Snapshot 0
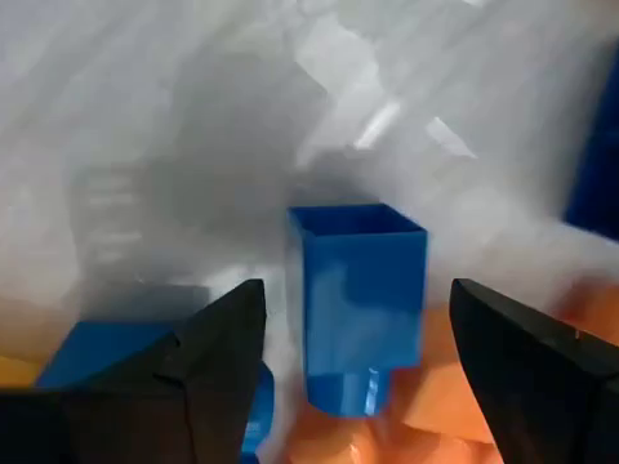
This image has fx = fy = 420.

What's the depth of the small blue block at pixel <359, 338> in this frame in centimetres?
It's about 10.9 cm away.
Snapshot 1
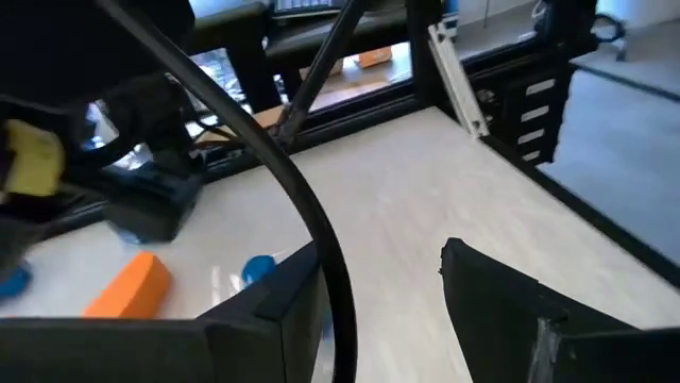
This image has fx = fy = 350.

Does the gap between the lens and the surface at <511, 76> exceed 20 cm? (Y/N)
Y
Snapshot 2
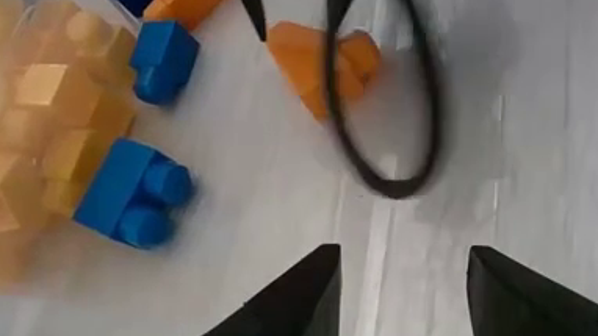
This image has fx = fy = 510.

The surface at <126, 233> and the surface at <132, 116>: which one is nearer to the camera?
The surface at <126, 233> is the nearer one.
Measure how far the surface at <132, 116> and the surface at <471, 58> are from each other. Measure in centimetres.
Around 24.8 cm, point to point.
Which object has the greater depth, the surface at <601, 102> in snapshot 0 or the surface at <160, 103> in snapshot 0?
I think the surface at <601, 102> in snapshot 0.
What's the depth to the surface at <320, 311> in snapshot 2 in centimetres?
I'd estimate 8.0 cm.
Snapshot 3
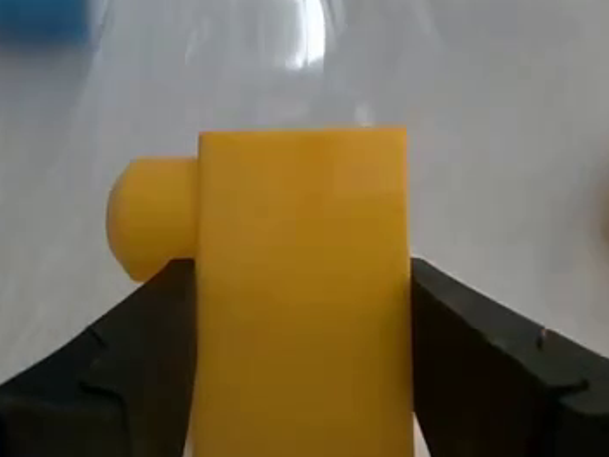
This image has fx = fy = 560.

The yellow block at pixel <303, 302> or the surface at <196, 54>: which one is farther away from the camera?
That would be the surface at <196, 54>.
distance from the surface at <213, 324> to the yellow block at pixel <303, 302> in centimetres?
1.6 cm
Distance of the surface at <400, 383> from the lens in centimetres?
9.7 cm or so.
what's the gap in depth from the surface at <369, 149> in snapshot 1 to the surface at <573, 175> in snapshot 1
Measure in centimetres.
Estimated 99.4 cm.
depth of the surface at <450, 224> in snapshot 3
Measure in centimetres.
22.9 cm.
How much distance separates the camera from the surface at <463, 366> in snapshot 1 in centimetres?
Somewhere near 22.4 cm.
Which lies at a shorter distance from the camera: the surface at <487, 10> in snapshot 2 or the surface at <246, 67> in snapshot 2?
It's the surface at <487, 10> in snapshot 2.
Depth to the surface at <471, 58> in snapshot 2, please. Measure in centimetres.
Maybe 30.6 cm.
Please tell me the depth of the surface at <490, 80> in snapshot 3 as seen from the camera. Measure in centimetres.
I'd say 27.3 cm.
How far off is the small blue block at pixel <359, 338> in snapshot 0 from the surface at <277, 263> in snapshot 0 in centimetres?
Straight line: 3.7 cm.
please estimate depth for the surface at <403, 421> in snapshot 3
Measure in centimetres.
Roughly 9.7 cm.
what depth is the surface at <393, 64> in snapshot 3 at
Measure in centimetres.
Maybe 27.2 cm.
